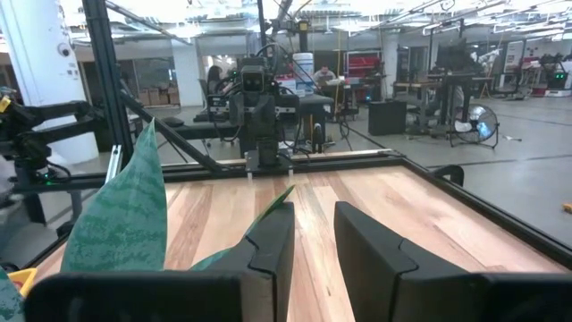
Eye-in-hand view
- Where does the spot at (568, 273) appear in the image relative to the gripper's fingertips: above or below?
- Below.
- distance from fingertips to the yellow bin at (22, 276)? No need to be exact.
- Roughly 0.38 metres.
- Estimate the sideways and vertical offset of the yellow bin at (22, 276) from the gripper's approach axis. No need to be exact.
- 0.30 metres to the left, then 0.17 metres down.
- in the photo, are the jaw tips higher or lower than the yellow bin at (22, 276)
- Higher.
